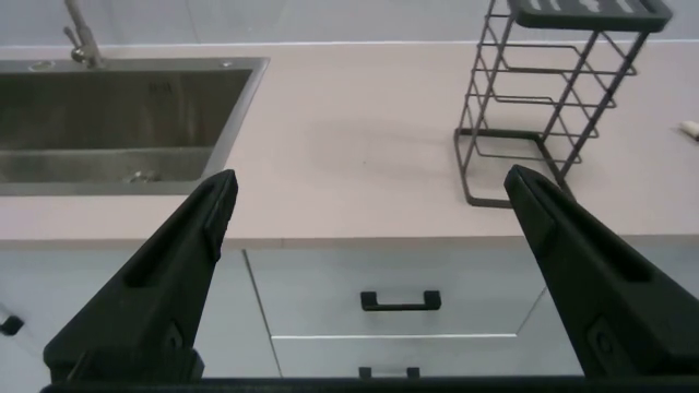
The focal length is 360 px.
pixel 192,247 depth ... 9.2 centimetres
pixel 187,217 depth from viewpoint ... 10.1 centimetres
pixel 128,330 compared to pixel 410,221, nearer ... pixel 128,330
